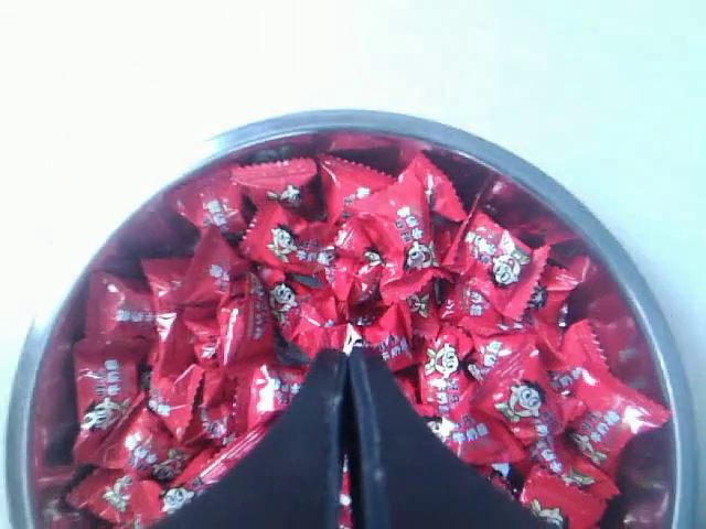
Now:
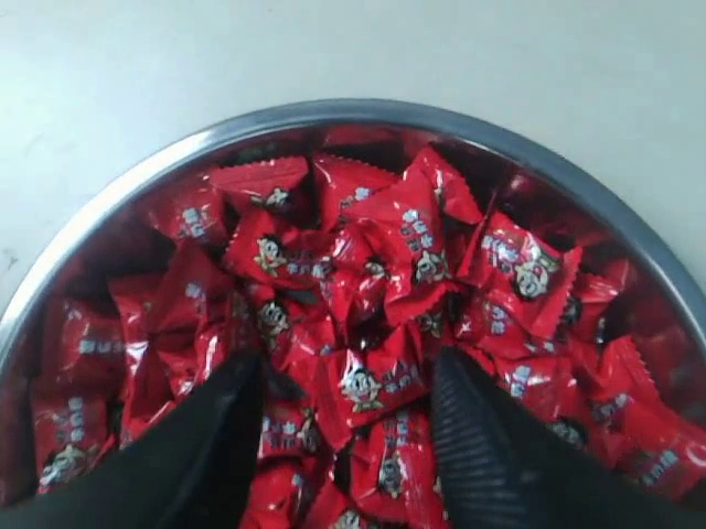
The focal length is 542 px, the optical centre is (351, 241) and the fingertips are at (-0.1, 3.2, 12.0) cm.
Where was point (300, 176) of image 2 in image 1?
[310, 176]
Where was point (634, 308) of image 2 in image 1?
[594, 297]
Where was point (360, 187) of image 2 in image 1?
[361, 187]
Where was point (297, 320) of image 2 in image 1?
[305, 299]
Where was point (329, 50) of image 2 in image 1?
[335, 66]
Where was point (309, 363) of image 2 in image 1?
[315, 333]
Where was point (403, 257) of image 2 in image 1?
[397, 246]
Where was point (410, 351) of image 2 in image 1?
[401, 326]
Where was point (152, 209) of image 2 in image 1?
[181, 200]
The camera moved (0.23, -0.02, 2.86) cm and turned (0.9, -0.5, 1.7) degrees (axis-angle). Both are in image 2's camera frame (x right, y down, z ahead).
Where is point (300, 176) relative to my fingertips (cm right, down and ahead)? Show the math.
In image 1: (310, 176)
Lens distortion: small
Corrected for the turn = (310, 176) rotated by (-0.9, 0.5, -1.7) degrees = (313, 186)
Parallax in x = 313 - 300 = 13 px
Pixels from centre = 313 - 351 = -38 px
Depth = (focal length * move right - pixels from centre * move ahead) / parallax = (542 * 0.23 - (-38) * 2.86) / 13 = (124.66 - (-108.68)) / 13 = 233.34 / 13 = 17.9 cm
Right of the camera = (x - centre x) * depth / focal length = (300 - 351) * 17.9 / 542 = -1.7 cm
Down from the camera = (y - centre y) * depth / focal length = (176 - 241) * 17.9 / 542 = -2.1 cm
From the fingertips = (right, down, depth) - fingertips = (-1.7, -2.1, 17.9) - (-0.1, 3.2, 12.0) = (-1.6, -5.3, 5.9) cm
Between the fingers? no
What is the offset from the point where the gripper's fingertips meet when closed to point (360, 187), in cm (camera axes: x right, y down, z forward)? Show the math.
In image 1: (361, 187)
Lens distortion: small
Corrected for the turn = (361, 187) rotated by (-0.9, 0.5, -1.7) degrees = (364, 195)
Parallax in y = 195 - 187 = 8 px, too small to triangulate
Estimated depth ~ 18.1 cm
Right of the camera = (x - centre x) * depth / focal length = (360 - 351) * 18.1 / 542 = 0.3 cm
Down from the camera = (y - centre y) * depth / focal length = (187 - 241) * 18.1 / 542 = -1.8 cm
From the fingertips = (right, down, depth) - fingertips = (0.3, -1.8, 18.1) - (-0.1, 3.2, 12.0) = (0.4, -5.0, 6.1) cm
Between the fingers? no
